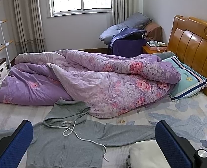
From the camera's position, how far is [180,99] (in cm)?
119.9

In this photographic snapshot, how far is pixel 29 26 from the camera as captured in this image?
2.907 meters

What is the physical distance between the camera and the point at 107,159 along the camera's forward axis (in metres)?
0.791

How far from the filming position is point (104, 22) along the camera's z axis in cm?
321.9

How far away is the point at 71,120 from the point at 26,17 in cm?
284.9

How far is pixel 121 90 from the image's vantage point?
114.4 centimetres

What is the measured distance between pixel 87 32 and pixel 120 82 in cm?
243.2

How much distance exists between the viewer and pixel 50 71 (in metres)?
1.375

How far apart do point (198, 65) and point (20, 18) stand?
11.061ft

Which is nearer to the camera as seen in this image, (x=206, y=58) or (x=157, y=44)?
(x=206, y=58)

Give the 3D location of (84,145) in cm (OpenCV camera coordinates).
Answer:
(-11.1, 37.9, 87.8)

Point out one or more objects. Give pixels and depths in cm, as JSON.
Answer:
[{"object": "striped pillow", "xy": [188, 81], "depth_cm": 124.8}, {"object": "crumpled purple floral quilt", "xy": [93, 84], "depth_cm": 119.7}]

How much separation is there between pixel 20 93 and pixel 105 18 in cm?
266.2

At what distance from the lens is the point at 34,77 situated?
1364 mm

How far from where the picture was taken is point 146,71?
1152 mm

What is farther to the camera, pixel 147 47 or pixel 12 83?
pixel 147 47

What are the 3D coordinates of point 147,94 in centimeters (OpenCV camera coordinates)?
(33.2, 8.2, 111.7)

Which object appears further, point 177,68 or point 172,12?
point 172,12
